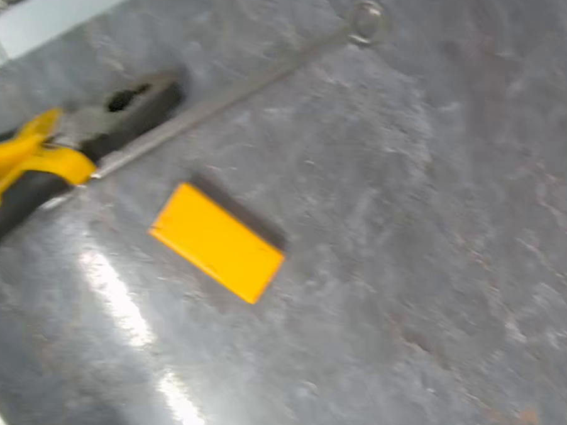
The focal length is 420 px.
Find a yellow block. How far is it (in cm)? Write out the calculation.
Position in the image: (195, 228)
Edge pixels: (165, 205), (271, 279)
Apparent span = sqrt((271 - 165)^2 + (279 - 205)^2) = 129 px
Actual span: about 6.1 cm
Distance = focal length * actual span / apparent span = 420 * 6.1 / 129 = 19.9 cm
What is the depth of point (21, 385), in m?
0.220
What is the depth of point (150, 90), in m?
0.192
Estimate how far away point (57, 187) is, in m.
0.185
